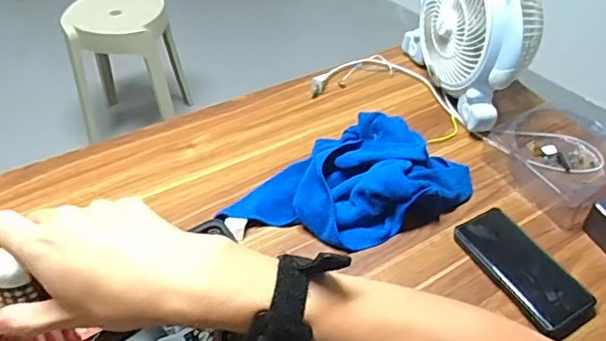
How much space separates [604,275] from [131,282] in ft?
1.753

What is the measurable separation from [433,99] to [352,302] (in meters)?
0.596

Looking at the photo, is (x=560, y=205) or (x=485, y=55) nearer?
(x=560, y=205)

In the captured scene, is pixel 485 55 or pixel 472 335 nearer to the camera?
pixel 472 335

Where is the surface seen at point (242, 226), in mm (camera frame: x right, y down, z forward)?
(-70, 66, 673)

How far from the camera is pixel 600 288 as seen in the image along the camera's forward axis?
0.601 meters

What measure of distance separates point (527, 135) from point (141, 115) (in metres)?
1.523

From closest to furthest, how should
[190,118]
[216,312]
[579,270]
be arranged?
[216,312]
[579,270]
[190,118]

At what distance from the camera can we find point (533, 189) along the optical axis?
2.364 ft

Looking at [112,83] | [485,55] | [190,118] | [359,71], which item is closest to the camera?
[485,55]

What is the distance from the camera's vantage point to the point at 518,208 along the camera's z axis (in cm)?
70.6

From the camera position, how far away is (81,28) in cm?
154.4

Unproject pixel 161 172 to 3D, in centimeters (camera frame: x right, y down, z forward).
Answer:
(-18.5, 0.1, 75.8)

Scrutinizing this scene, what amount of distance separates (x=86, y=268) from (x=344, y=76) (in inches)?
25.55

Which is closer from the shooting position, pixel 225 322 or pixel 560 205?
pixel 225 322

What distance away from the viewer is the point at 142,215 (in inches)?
14.94

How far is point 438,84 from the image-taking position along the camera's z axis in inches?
34.40

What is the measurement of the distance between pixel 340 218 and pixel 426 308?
0.330 metres

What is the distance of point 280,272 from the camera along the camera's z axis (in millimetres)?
343

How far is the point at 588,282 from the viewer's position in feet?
1.999

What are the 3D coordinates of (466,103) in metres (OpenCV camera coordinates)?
(0.250, -0.101, 0.803)

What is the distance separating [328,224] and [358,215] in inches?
1.56

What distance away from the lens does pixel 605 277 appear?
610 millimetres
